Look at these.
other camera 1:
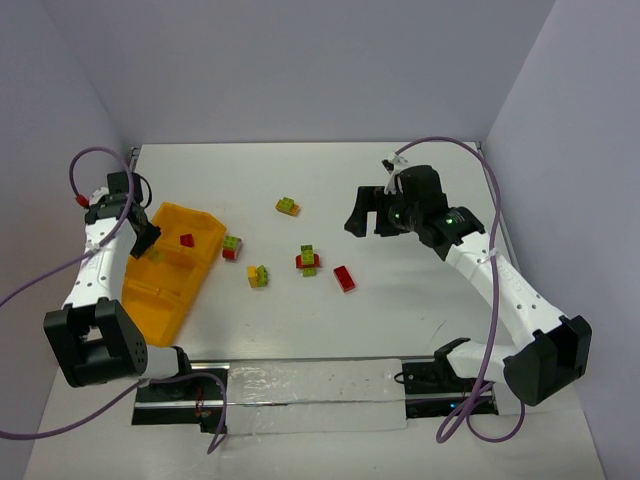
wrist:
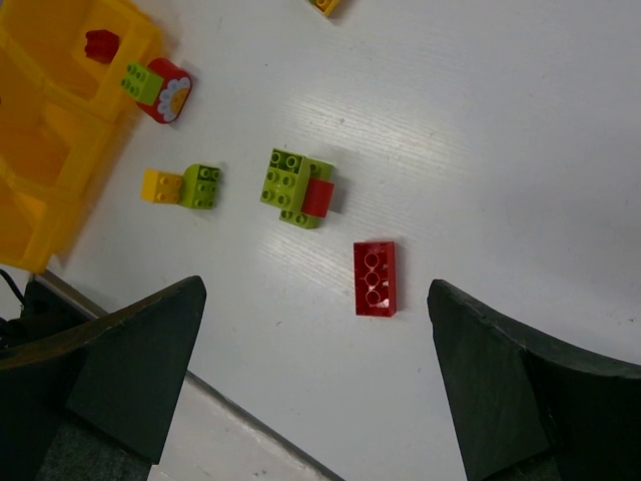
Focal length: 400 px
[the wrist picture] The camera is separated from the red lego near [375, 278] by 0.342 m.
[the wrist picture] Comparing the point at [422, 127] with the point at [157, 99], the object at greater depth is the point at [157, 99].
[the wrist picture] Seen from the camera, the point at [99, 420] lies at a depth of 0.084 m.
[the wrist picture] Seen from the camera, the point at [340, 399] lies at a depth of 0.377 m.
